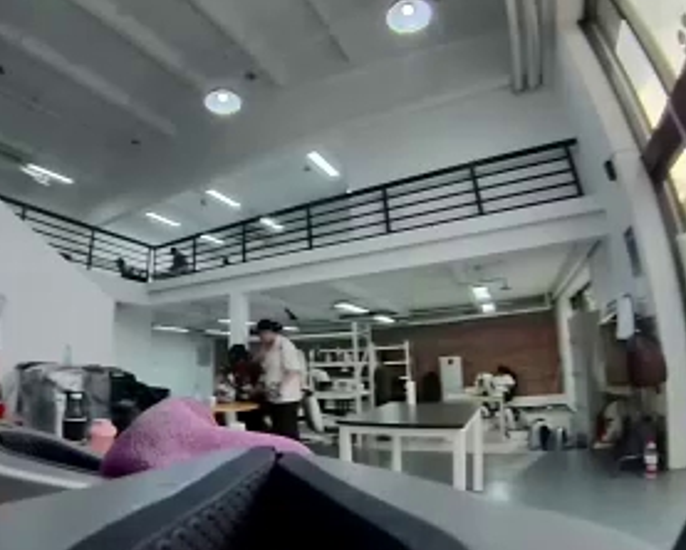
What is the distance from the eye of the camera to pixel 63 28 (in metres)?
3.217

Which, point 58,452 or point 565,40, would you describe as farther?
point 565,40

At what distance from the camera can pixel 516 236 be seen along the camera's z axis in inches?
158.25

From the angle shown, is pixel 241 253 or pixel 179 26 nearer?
pixel 179 26

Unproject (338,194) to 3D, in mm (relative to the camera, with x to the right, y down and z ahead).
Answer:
(-57, -1138, 5230)

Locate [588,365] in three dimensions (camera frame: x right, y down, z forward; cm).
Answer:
(260.7, 94.7, 366.7)

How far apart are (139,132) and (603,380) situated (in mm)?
6646

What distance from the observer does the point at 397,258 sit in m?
4.519

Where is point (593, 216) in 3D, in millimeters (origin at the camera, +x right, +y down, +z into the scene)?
(2670, -592, 3687)

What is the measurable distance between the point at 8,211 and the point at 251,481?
472.8 cm

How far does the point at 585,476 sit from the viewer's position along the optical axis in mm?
2636

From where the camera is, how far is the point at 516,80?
4185 mm

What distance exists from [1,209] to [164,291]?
3.009m

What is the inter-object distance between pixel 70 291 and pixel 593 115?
19.411ft

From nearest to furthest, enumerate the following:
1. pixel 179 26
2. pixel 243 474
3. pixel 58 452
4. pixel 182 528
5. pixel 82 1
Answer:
1. pixel 182 528
2. pixel 243 474
3. pixel 58 452
4. pixel 82 1
5. pixel 179 26

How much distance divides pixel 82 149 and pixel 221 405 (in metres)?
4.997

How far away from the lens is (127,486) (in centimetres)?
6.9

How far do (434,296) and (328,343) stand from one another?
5.868 ft

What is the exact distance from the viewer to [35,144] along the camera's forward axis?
4639mm

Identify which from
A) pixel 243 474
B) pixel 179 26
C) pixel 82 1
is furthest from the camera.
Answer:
pixel 179 26

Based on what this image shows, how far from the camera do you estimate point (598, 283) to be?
13.107ft

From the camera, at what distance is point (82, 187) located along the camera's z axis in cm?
559.3

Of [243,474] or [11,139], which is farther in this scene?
[11,139]
